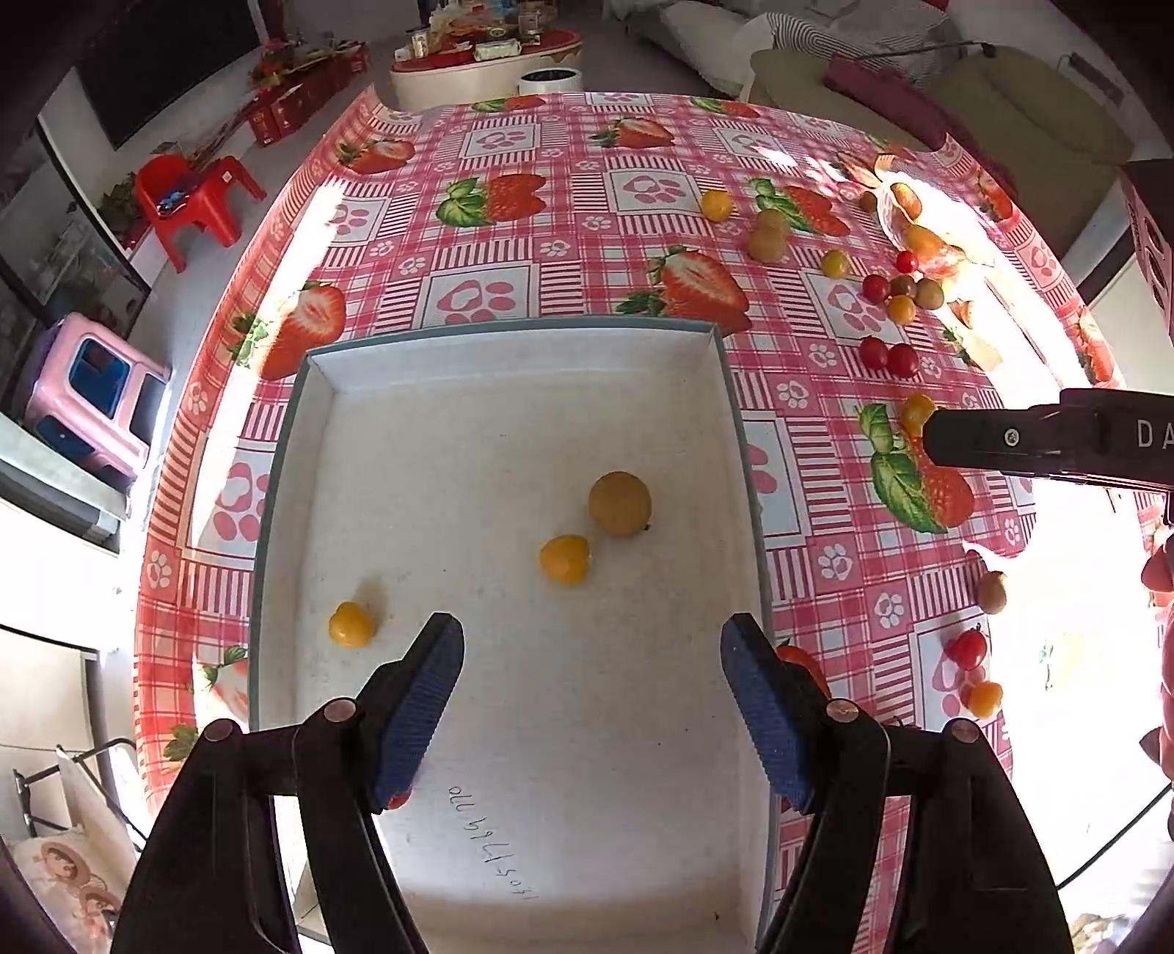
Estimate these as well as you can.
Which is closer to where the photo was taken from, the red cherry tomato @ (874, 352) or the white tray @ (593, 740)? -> The white tray is in front.
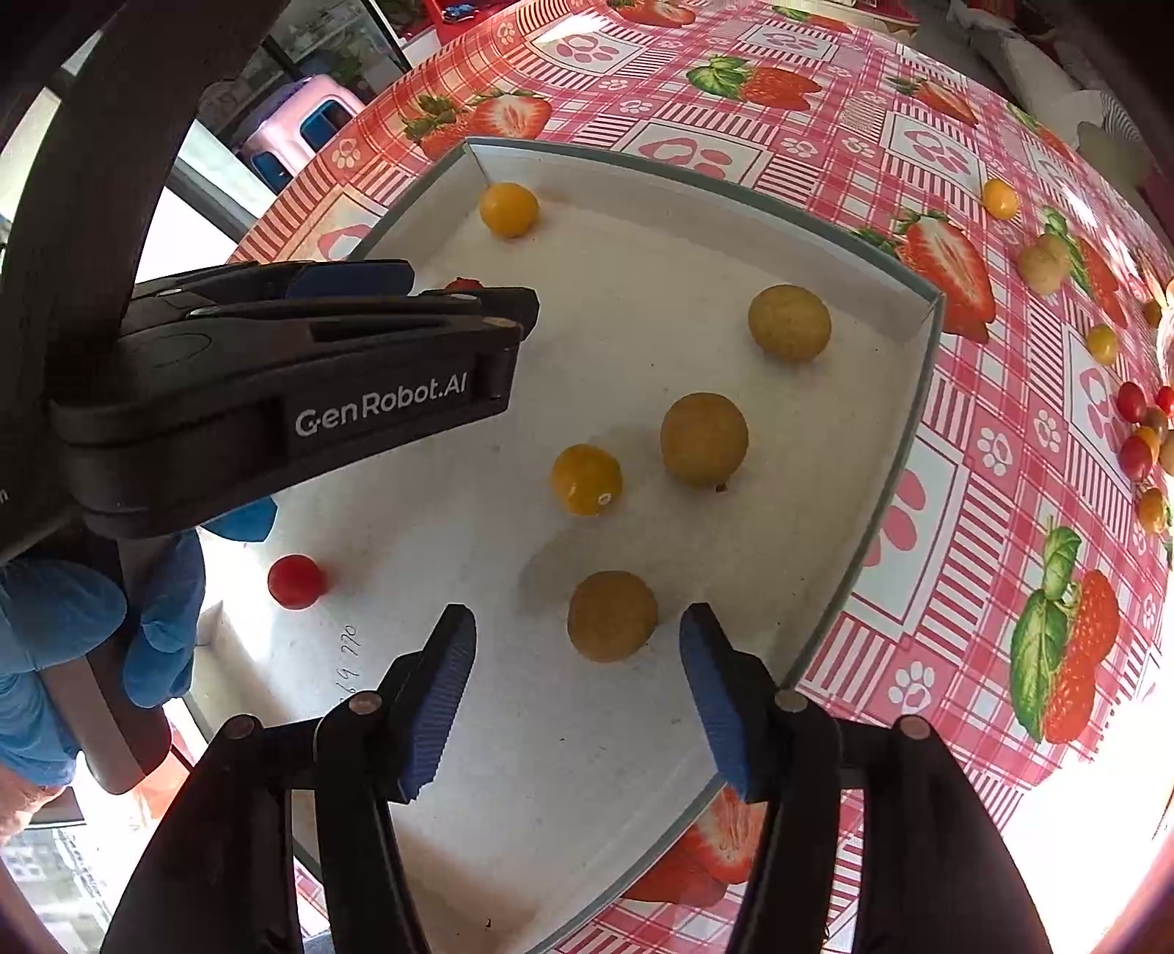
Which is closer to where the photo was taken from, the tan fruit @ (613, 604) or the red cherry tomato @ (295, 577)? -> The tan fruit is in front.
